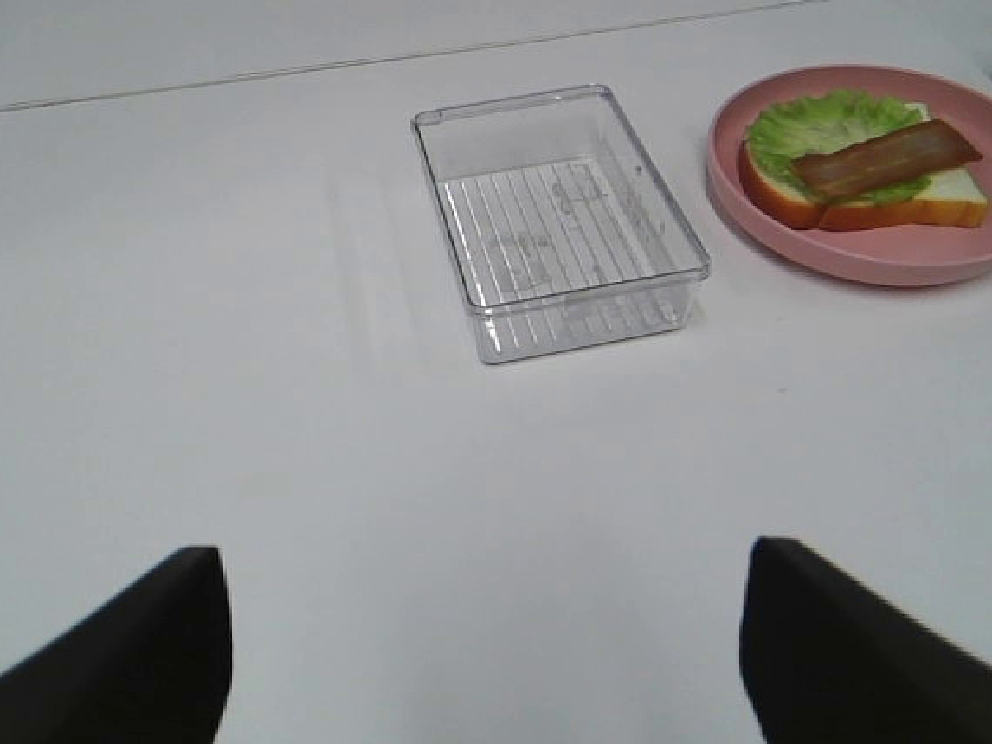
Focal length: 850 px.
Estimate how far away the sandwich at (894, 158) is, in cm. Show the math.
Physical span ≈ 14.8 cm
Endpoints: (738, 162), (980, 156)
Span in pixels = √((980 - 738)² + (162 - 156)²) = 242 px
Distance = focal length × physical span / span in pixels = 850 × 14.8 / 242 = 52.0 cm
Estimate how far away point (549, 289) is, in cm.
51.4
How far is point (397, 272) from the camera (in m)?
0.527
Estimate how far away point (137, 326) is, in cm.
50.0
